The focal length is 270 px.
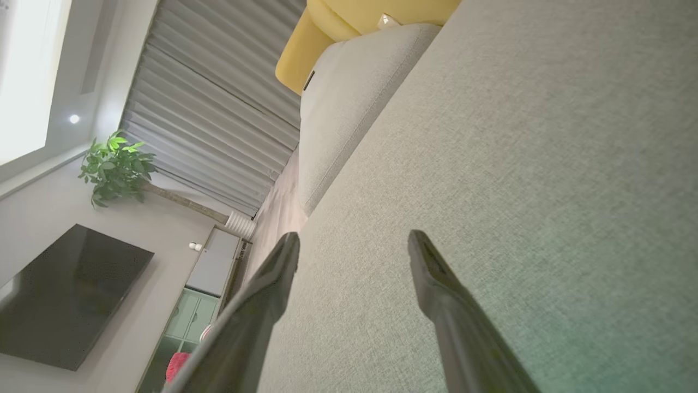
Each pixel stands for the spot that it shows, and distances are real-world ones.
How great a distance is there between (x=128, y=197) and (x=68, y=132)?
101.0cm

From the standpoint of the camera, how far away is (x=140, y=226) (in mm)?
2948

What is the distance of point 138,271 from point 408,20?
2.94 m

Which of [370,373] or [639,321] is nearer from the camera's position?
[639,321]

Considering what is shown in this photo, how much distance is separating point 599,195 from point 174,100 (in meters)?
4.25

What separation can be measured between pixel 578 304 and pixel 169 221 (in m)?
3.88

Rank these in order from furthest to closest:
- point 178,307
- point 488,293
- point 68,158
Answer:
point 68,158
point 178,307
point 488,293

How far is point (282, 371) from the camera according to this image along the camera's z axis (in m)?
0.29

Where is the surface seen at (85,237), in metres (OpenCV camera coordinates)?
(-2.408, 0.174, 2.372)

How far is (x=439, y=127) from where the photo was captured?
240 mm

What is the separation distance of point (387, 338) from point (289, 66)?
9.695ft

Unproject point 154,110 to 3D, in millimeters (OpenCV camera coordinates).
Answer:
(-2496, -1385, 3374)

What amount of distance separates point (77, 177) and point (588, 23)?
4.22 m

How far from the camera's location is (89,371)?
180.8 cm

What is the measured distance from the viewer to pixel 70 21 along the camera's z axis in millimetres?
2230

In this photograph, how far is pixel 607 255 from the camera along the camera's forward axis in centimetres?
11.1

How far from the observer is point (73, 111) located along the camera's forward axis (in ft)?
9.39

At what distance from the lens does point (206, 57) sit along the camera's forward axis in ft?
10.42

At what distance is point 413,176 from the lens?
9.52 inches

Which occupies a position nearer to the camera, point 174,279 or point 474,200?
point 474,200

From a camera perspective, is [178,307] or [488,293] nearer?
[488,293]

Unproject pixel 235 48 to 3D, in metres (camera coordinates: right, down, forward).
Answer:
(-1.364, -2.038, 3.177)

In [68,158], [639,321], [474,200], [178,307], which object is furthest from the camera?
[68,158]
